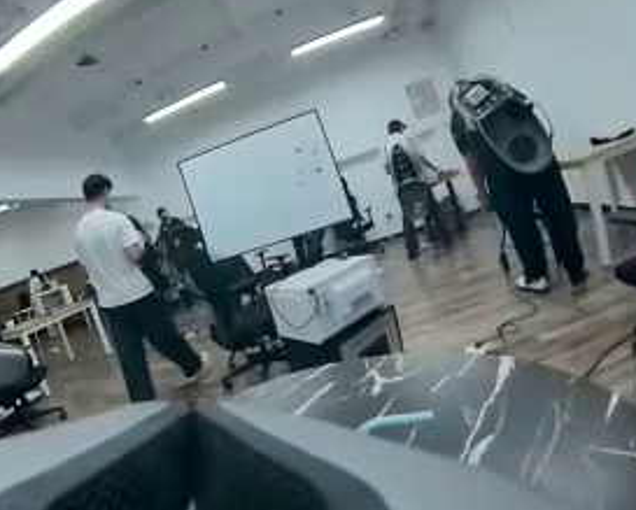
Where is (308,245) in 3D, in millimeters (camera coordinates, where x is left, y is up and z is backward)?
(80, 83, -3248)

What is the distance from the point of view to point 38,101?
126.88 inches

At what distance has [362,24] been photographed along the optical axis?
3.958m

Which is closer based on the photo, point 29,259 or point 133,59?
point 133,59

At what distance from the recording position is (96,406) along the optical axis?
235.0 centimetres

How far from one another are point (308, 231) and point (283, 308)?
4.446ft

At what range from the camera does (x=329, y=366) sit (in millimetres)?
788

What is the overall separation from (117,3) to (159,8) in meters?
0.578

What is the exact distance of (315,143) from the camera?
106.56 inches

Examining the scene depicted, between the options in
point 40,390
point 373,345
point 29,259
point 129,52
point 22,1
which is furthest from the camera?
point 29,259

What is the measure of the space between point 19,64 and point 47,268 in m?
2.934

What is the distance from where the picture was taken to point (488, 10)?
3823 millimetres

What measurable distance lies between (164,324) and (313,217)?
139.3 centimetres

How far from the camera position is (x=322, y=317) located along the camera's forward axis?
146.4 centimetres

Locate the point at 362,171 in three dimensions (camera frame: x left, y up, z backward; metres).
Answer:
(-0.695, 1.248, -5.436)

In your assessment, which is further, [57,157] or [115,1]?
[57,157]

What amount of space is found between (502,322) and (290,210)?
1642 mm

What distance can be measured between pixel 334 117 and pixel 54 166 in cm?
402.1

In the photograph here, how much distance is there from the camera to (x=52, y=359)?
3.799 meters

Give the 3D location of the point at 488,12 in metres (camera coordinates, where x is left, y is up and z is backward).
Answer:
(-2.268, 2.798, -3.852)

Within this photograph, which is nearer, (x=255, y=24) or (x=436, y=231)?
(x=255, y=24)

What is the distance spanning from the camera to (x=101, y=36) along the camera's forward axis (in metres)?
2.638

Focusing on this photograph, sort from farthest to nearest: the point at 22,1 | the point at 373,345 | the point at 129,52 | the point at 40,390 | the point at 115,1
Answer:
the point at 129,52
the point at 40,390
the point at 115,1
the point at 22,1
the point at 373,345
